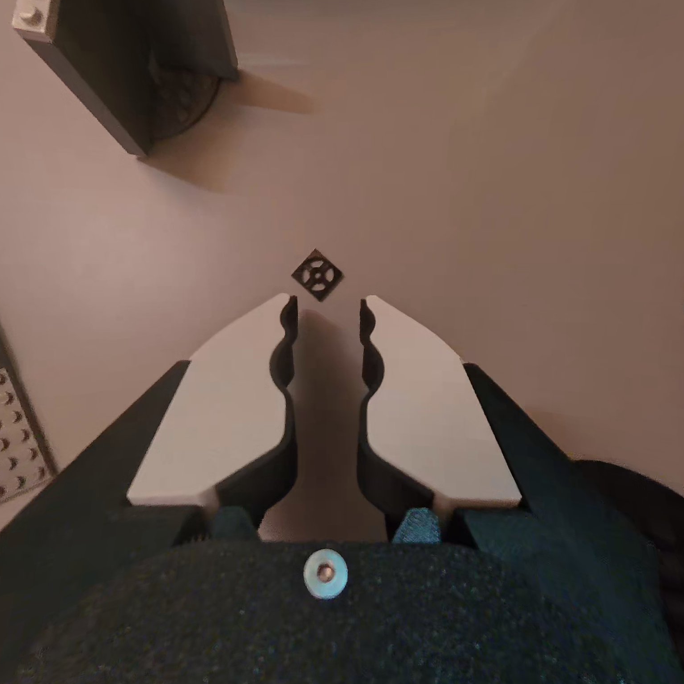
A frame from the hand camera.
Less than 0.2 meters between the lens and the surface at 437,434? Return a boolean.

true

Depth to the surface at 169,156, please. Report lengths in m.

0.152

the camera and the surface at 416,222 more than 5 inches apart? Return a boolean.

true

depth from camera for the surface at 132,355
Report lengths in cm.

14.9

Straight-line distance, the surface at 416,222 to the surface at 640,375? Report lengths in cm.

12.6

